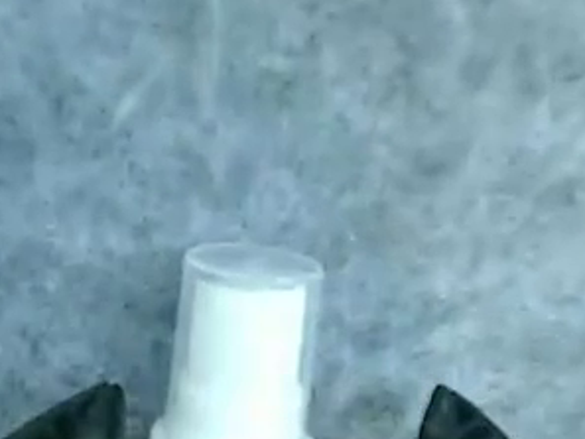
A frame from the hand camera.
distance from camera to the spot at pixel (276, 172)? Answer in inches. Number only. 4.6
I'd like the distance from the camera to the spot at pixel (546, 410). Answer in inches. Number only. 5.1
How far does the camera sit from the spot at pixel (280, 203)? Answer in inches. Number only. 4.7
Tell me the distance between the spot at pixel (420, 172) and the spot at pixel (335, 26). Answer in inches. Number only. 0.9
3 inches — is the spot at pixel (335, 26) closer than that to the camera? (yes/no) no
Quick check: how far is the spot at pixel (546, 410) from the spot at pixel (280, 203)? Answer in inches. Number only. 1.9
